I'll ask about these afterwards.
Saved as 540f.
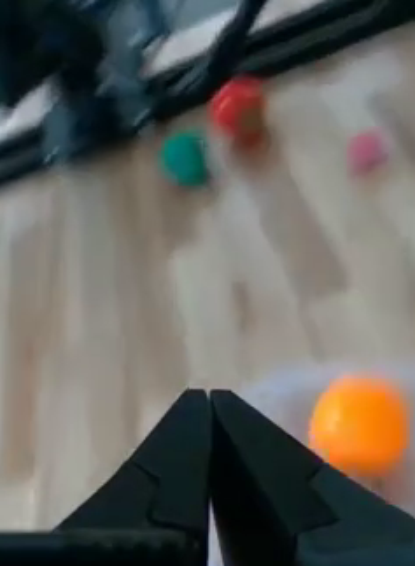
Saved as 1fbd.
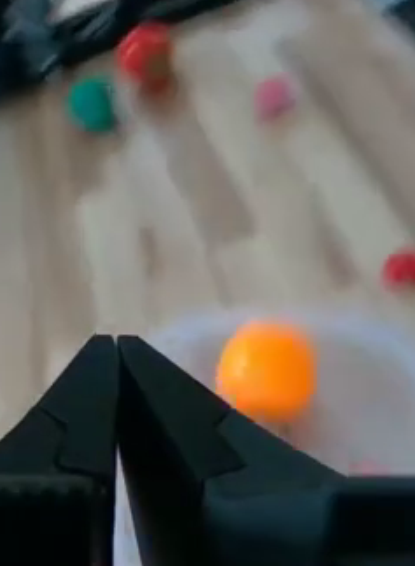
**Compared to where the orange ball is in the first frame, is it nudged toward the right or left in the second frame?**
left

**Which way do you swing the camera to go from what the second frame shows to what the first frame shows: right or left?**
left

